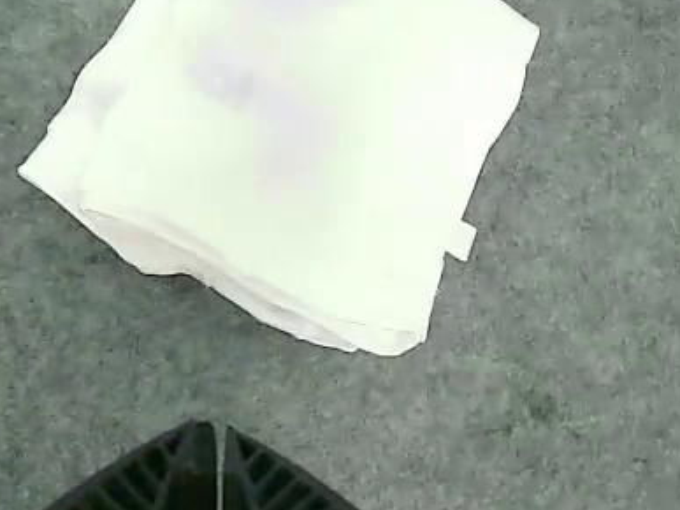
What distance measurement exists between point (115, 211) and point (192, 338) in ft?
0.190

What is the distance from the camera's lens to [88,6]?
0.298 m

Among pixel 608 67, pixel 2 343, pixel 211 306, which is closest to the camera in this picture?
pixel 2 343

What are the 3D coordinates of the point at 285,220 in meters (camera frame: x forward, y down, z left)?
(0.288, -0.012, 0.020)

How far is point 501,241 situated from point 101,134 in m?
0.174

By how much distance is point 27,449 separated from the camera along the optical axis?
0.265m

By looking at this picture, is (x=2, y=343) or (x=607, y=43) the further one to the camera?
(x=607, y=43)

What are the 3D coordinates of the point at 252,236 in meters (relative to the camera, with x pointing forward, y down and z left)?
(0.282, -0.007, 0.031)

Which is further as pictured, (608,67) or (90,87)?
(608,67)

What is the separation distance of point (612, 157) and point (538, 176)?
0.131 ft

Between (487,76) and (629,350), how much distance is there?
0.452 ft

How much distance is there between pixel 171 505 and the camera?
11.4 centimetres

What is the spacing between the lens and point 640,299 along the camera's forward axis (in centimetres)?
37.0

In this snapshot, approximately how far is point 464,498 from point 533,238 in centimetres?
11.6

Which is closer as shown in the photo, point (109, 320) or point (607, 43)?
point (109, 320)

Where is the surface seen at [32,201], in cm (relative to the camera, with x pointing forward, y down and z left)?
(27.9, -2.0, 11.1)

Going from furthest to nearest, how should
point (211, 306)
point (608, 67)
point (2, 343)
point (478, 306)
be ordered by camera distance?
point (608, 67)
point (478, 306)
point (211, 306)
point (2, 343)

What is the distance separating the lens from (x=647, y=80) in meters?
0.388

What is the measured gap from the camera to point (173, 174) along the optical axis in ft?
0.904

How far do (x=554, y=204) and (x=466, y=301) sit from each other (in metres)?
0.062

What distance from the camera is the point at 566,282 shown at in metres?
0.358

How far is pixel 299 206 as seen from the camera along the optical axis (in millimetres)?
292

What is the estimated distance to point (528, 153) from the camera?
36.0 cm
